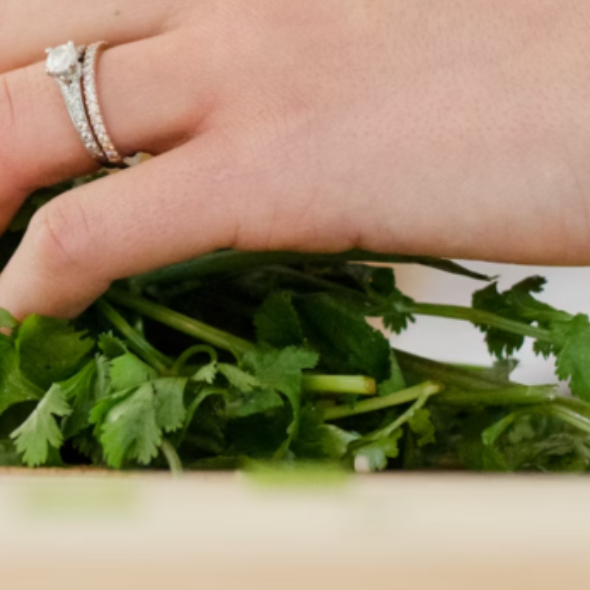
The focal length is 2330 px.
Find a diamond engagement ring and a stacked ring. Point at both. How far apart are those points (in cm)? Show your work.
Diamond engagement ring: pixel (70, 92), depth ≈ 34.2 cm
Stacked ring: pixel (94, 104), depth ≈ 34.2 cm
Gap across the image ≈ 0.4 cm
Depth gap = 34.2 - 34.2 = 0.0 cm
Straight-line distance = √(gap across the image² + depth gap²) = √(0.4² + 0.0²) = 0.4 cm
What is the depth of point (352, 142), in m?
0.34
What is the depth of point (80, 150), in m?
0.35
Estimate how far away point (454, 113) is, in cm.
33.6
